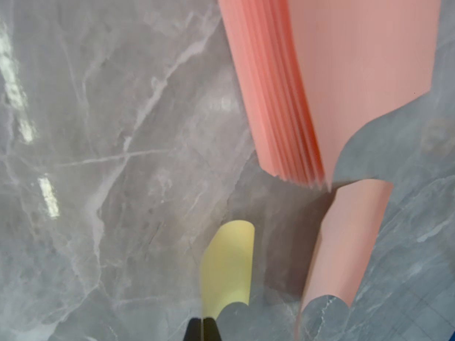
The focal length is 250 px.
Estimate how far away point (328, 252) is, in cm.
14.0
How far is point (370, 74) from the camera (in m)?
0.098
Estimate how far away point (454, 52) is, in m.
0.108
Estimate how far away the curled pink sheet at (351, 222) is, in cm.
15.0
